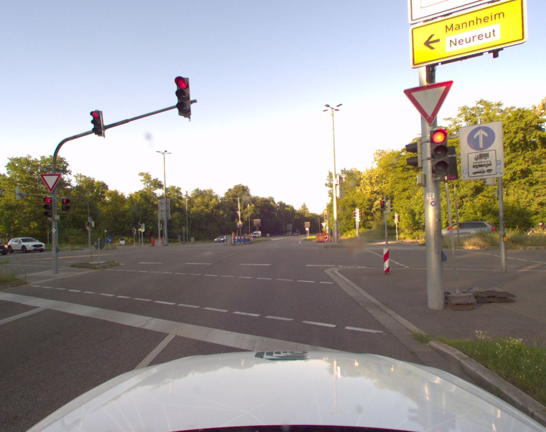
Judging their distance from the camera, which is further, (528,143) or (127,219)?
(127,219)

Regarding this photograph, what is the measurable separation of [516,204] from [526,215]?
1874mm

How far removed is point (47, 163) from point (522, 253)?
269 feet

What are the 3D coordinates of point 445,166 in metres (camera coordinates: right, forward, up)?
(3.01, 5.66, 0.84)

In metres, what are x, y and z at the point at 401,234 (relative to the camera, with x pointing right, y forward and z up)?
(17.48, 43.82, -2.59)

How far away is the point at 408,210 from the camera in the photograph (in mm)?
42947

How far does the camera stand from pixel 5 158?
66.3 metres

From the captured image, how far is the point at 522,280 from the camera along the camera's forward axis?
795cm

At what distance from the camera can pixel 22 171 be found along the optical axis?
64.6 metres

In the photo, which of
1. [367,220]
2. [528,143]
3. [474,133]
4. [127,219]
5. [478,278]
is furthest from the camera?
[127,219]

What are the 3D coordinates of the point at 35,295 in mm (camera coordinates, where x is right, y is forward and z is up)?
(-6014, 8189, -1995)

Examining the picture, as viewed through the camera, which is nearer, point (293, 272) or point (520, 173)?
point (293, 272)

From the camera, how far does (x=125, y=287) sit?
9058 millimetres

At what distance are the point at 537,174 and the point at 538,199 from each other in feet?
14.4

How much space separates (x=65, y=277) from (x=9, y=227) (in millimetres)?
68775

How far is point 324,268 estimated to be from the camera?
39.0ft

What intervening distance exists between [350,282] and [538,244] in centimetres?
1361

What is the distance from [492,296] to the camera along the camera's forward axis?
6.00 m

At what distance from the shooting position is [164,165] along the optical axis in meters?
50.7

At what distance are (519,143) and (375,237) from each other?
2159cm

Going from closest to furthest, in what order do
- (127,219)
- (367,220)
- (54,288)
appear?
1. (54,288)
2. (367,220)
3. (127,219)

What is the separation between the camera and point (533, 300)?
5875 mm

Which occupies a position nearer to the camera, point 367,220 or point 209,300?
point 209,300
